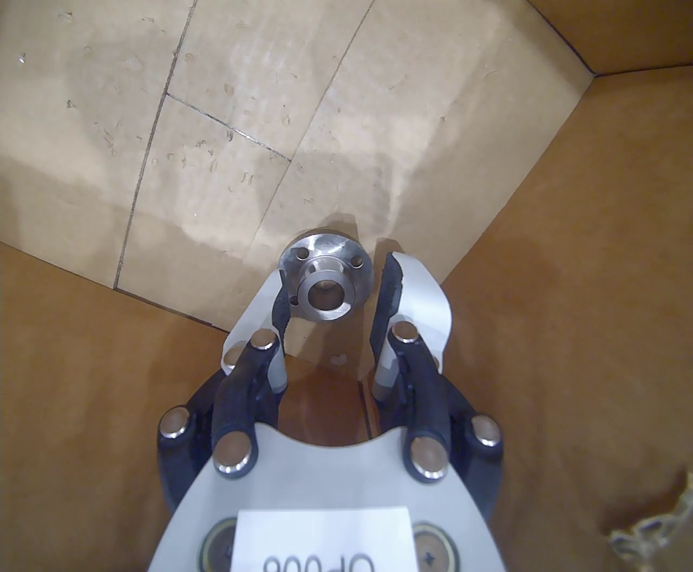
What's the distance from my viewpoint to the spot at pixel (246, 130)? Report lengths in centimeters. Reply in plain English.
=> In this image, the depth of the spot at pixel (246, 130) is roughly 11.7 cm.
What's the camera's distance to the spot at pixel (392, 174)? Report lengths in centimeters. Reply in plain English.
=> Relative to the camera, the spot at pixel (392, 174) sits at a depth of 13.1 cm.
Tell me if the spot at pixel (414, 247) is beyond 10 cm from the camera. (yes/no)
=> yes
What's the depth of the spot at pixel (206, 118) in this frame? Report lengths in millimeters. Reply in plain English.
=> Measured from the camera, the spot at pixel (206, 118) is 113 mm away.
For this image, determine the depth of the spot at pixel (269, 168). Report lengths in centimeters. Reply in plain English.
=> The z-distance from the camera to the spot at pixel (269, 168) is 12.5 cm.
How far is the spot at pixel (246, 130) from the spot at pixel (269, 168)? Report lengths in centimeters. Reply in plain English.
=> The spot at pixel (269, 168) lies at a distance from the spot at pixel (246, 130) of about 1.9 cm.
